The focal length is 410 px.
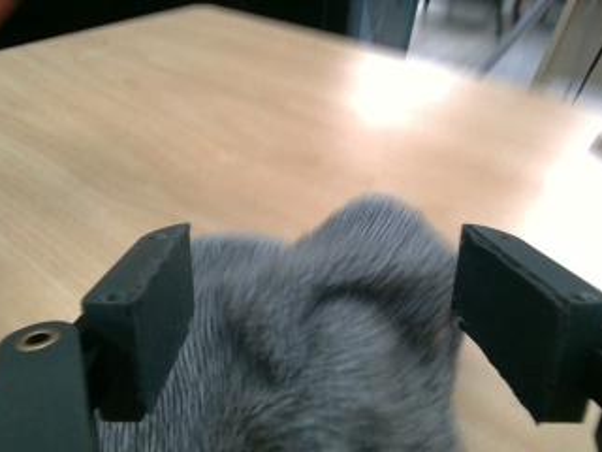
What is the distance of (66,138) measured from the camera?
29.1cm

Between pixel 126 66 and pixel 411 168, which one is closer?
pixel 411 168

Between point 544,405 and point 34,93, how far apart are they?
0.417m

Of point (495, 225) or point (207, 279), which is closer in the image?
point (207, 279)

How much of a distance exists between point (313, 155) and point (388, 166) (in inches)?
2.05

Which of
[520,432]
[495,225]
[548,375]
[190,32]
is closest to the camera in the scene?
[548,375]

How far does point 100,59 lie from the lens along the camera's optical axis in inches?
16.31

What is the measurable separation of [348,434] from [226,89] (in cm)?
31.7

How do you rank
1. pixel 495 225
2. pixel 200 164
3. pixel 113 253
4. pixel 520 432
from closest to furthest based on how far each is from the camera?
pixel 520 432, pixel 113 253, pixel 495 225, pixel 200 164

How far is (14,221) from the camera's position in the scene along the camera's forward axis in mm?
221

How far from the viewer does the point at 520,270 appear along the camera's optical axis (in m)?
0.079

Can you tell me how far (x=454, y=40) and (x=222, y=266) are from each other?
2867 millimetres

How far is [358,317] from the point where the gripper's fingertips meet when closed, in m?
0.052

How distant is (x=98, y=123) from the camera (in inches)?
12.18

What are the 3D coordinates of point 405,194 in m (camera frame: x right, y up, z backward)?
(0.064, 0.019, -0.254)

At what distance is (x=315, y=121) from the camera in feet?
1.066

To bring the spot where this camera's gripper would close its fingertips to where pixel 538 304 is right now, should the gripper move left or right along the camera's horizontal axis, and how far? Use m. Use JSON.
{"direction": "right", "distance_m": 0.036}

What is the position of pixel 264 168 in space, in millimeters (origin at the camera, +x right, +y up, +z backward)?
(-24, 38, -270)

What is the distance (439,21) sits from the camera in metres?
2.956

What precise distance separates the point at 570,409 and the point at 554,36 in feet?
5.117

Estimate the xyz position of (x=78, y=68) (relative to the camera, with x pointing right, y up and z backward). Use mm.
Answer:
(-220, 155, -394)

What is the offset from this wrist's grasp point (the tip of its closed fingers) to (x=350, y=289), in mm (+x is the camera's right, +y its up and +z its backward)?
(14, -16, -50)

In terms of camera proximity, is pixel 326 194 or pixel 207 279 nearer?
pixel 207 279

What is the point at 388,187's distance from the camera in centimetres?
25.9

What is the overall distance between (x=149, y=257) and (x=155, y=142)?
230 mm

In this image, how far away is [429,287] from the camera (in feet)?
0.523

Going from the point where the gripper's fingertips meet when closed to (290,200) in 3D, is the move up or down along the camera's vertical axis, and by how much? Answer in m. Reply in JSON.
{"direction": "up", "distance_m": 0.024}
